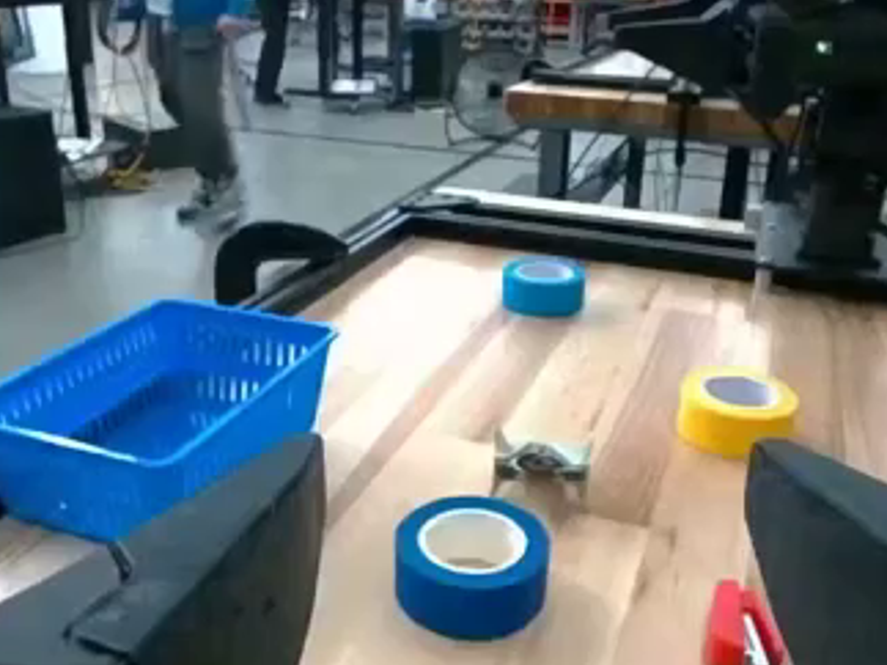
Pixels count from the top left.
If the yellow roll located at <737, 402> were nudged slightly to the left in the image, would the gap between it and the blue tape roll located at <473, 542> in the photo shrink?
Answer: yes
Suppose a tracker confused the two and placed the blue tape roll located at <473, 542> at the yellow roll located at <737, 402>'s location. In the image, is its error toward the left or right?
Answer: right
